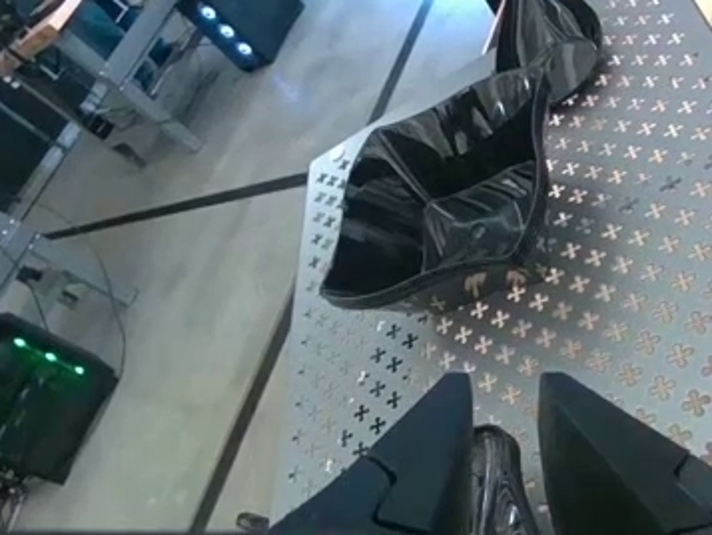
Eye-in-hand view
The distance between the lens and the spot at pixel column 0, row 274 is 2708 mm.
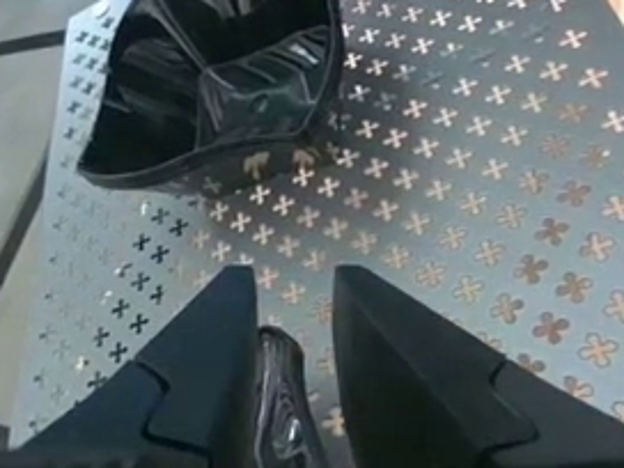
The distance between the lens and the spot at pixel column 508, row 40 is 224 mm.
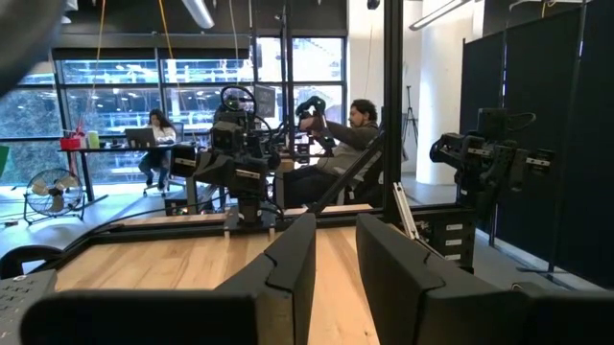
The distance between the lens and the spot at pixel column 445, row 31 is 3874 mm.
